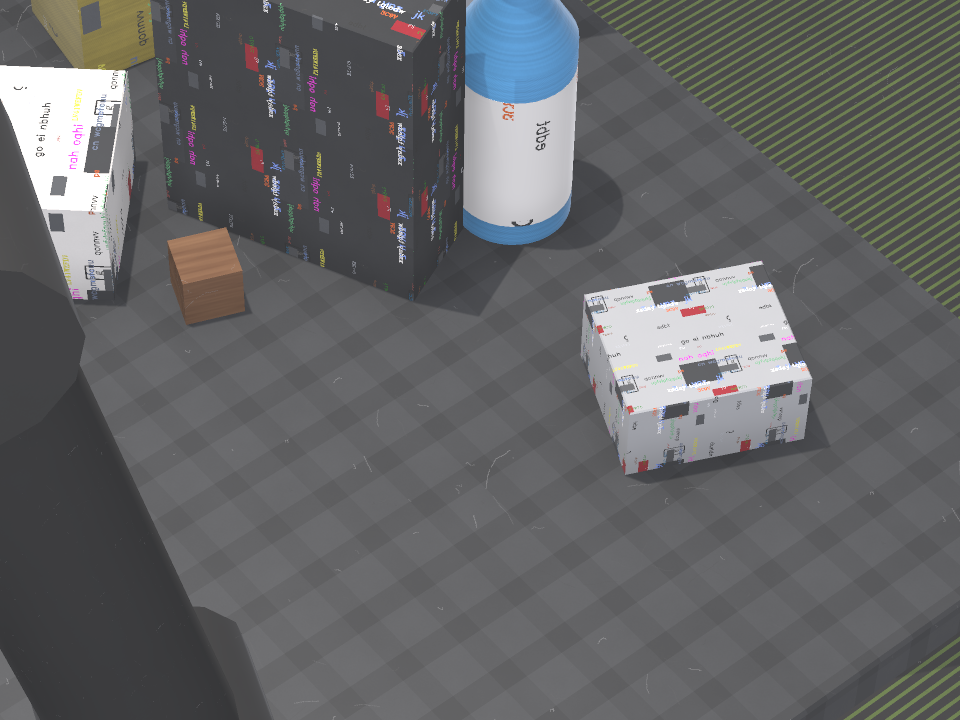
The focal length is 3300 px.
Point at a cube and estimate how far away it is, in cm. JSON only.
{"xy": [206, 275], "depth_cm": 177.2}
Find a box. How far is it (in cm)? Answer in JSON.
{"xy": [694, 367], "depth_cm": 171.1}
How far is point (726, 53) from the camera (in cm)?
300.8
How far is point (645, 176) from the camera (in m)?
1.869
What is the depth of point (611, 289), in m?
1.746
